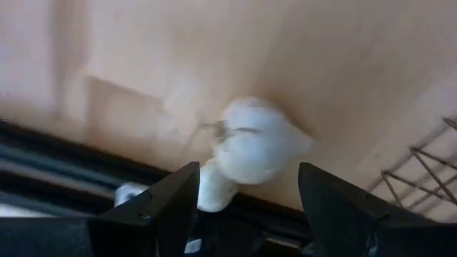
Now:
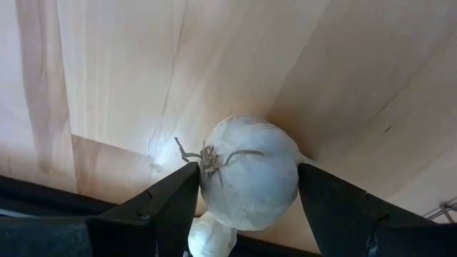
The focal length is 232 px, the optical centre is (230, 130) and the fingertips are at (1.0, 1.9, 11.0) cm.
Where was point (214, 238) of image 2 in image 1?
[216, 178]
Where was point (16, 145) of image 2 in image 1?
[34, 95]
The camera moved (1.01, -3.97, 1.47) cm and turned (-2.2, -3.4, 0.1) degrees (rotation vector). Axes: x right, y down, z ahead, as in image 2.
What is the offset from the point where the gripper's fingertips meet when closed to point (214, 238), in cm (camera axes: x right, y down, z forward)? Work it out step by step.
Match in image 1: (216, 178)
Lens distortion: small
Without the rotation = (216, 178) rotated by (2.2, 3.4, -0.1) degrees = (230, 169)
Disparity in y = 169 - 238 = -69 px
Pixels from centre = 169 - 130 = 39 px
Depth = (focal length · move down - pixels from centre · move ahead) / disparity = (232 · (-3.97) - 39 · 1.47) / (-69) = (-921.04 - 57.33) / (-69) = -978.37 / (-69) = 14.2 cm
Right of the camera = (x - centre x) · depth / focal length = (214 - 230) · 14.2 / 232 = -1.0 cm
Down from the camera = (y - centre y) · depth / focal length = (238 - 130) · 14.2 / 232 = 6.6 cm
From the fingertips = (right, down, depth) - fingertips = (-1.0, 6.6, 14.2) - (1.0, 1.9, 11.0) = (-2.0, 4.7, 3.2) cm
Would the fingertips close on that exact spot? no
